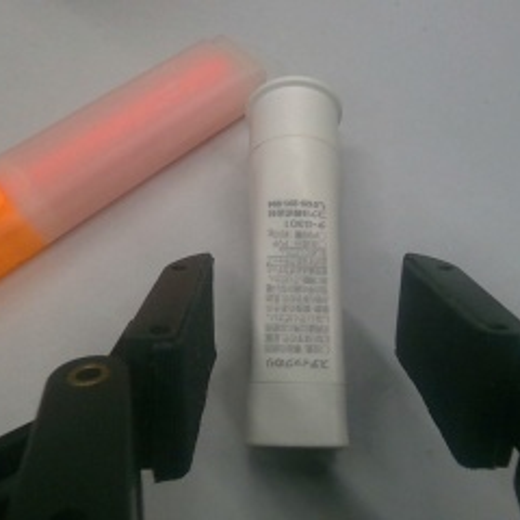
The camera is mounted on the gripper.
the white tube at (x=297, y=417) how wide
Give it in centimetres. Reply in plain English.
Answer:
A gripper closing on the white tube at (x=297, y=417) needs an opening of about 1.8 centimetres.
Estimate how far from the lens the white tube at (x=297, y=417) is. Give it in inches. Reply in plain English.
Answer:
The distance from the camera to the white tube at (x=297, y=417) is 3.6 inches.
